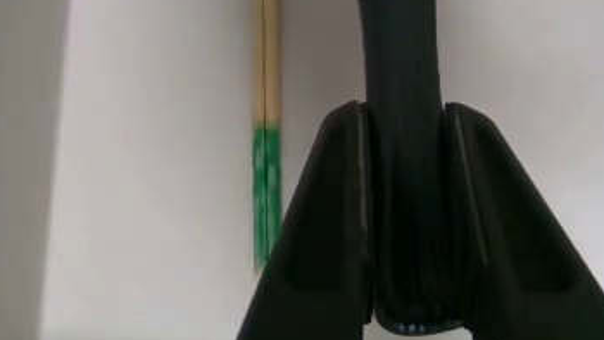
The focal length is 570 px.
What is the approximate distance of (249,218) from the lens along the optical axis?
29.4cm

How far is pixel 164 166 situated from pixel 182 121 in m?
0.03

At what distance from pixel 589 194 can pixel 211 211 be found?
0.19 m

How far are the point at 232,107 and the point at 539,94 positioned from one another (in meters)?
0.16

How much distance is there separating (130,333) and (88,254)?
0.05m

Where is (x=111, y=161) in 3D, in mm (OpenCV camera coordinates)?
(-97, -5, 304)

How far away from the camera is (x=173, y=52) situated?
0.981 feet

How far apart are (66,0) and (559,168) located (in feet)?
0.87

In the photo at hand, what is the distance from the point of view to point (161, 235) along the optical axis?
11.85 inches

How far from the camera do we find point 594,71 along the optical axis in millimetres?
263

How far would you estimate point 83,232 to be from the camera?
306 millimetres

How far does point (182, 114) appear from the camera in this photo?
11.79 inches

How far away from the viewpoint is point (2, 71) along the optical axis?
0.27 metres

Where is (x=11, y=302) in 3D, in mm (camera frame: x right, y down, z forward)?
(-136, 62, 287)

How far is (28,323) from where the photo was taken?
30.2 centimetres

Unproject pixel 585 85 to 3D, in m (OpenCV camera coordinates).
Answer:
(0.141, -0.042, 0.264)

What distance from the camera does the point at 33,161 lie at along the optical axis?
29.2 centimetres

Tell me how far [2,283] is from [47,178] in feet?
0.18
